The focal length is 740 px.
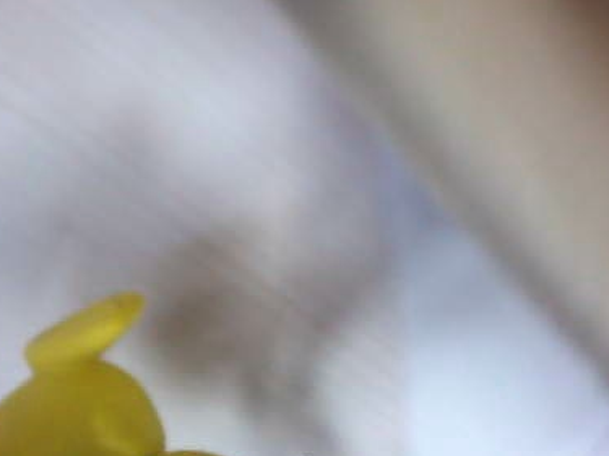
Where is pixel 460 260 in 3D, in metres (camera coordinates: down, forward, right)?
(0.004, 0.105, 0.022)

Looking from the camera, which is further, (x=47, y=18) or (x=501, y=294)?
(x=501, y=294)

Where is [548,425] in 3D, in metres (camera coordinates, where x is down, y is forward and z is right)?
(0.031, 0.122, 0.038)

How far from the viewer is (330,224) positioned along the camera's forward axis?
0.333 ft

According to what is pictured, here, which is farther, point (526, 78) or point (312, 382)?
point (312, 382)

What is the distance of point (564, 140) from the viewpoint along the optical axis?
96mm

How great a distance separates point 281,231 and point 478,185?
0.03 metres

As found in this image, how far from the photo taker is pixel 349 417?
0.396 feet

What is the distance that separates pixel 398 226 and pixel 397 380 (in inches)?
1.10

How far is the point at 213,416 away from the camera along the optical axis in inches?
4.72

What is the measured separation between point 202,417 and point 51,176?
48mm

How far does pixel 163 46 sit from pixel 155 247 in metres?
0.03

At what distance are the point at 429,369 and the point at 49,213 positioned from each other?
6.1cm

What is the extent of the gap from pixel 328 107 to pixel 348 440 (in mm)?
59

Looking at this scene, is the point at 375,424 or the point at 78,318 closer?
the point at 78,318

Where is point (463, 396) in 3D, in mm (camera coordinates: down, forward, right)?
(26, 119, 24)

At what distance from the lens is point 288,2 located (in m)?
0.08

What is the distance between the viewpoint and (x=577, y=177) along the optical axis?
99 mm

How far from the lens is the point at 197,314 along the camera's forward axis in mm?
109

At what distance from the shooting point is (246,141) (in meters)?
0.09

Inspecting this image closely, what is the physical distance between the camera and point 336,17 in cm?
8.6
